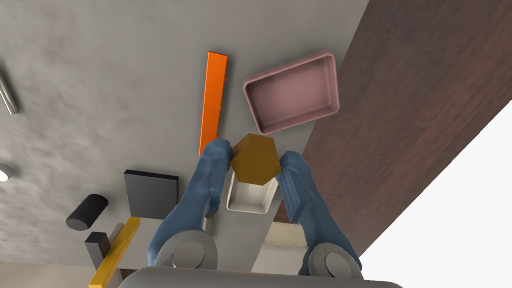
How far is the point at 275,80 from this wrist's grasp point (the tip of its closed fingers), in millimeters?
200

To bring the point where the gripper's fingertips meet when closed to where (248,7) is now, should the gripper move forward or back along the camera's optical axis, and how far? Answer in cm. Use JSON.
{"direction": "forward", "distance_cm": 11.8}

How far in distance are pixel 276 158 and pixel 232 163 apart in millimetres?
26

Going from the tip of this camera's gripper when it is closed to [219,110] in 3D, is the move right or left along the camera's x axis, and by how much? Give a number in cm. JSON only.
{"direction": "left", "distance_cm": 5.8}

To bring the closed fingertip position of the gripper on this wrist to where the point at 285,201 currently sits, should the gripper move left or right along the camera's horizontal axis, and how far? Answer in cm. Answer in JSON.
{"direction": "right", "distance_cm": 1.7}

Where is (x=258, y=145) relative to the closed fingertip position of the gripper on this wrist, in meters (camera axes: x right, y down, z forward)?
(0.002, -0.010, -0.017)

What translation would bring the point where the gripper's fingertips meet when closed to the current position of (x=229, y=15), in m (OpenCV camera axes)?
(-0.034, -0.178, 0.122)

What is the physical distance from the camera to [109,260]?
284 mm

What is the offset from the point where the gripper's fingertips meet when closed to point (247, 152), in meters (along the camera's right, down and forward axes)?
(-0.004, -0.006, -0.017)

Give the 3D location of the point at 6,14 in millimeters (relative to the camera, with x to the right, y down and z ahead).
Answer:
(-311, -161, 234)

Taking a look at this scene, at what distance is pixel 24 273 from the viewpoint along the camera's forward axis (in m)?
1.500

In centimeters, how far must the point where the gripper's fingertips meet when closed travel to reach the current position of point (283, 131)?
22.5

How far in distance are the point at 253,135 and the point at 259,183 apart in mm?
31

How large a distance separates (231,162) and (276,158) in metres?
0.026

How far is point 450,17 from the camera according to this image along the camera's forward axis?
91.2 centimetres

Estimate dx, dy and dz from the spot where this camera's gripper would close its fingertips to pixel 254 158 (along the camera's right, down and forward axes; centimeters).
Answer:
(0.0, -0.2, -1.4)

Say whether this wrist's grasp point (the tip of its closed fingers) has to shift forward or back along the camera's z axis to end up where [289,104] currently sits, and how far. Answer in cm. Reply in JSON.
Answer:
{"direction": "forward", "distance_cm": 18.7}

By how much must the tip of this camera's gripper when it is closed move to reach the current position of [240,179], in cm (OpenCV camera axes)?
(-0.9, 1.1, -0.6)

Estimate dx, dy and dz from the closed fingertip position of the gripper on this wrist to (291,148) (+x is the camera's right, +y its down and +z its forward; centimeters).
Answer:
(6.9, -0.2, 23.7)

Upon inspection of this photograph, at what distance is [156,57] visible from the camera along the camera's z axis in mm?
267
